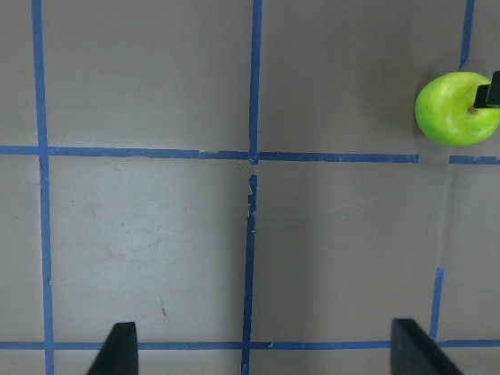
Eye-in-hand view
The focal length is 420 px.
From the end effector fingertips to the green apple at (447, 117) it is 36.6 cm.
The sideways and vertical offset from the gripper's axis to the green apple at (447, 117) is 21.1 cm right and 9.1 cm up.
